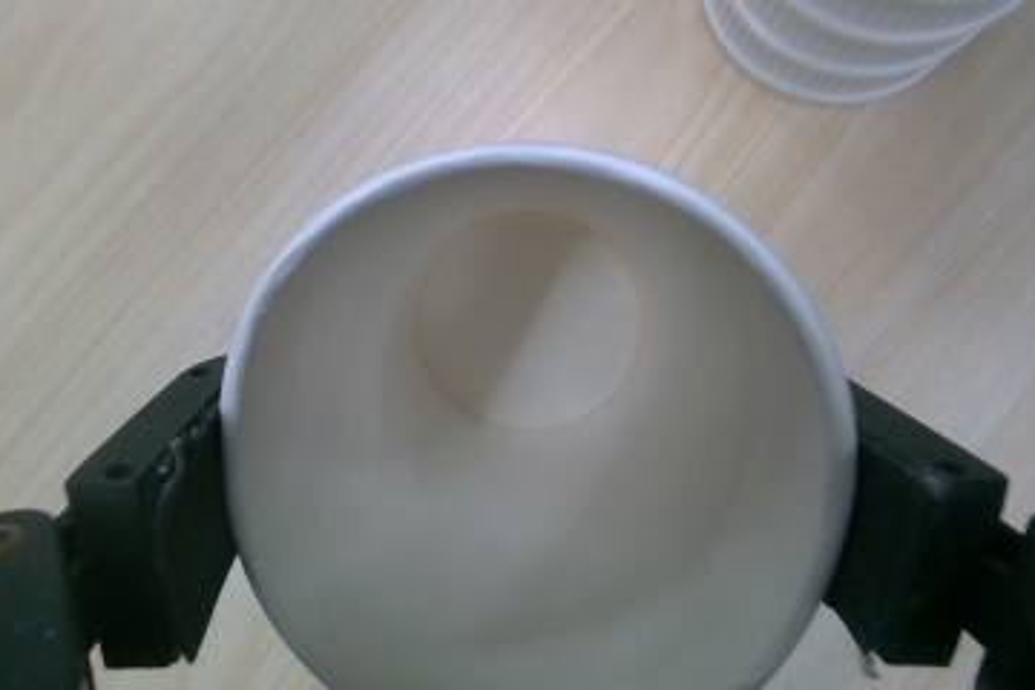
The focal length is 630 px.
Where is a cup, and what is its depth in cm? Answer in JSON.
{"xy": [564, 501], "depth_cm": 11.7}
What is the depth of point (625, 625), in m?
0.091
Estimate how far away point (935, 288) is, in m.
0.179
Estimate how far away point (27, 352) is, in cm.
19.6
